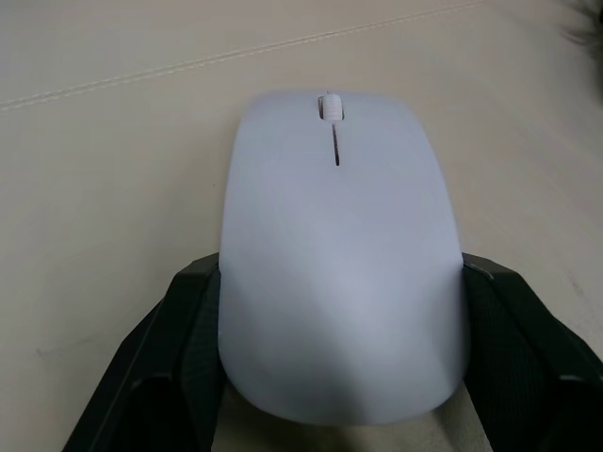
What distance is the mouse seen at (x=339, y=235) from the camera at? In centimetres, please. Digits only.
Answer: 8.3
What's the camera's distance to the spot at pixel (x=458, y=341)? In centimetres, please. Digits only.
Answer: 7.9
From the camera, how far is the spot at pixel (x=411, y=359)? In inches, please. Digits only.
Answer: 2.9
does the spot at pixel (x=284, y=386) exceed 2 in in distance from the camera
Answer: Yes
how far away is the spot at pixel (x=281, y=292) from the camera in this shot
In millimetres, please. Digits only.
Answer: 77
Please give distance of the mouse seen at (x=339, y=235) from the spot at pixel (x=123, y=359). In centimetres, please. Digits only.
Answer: 4.8
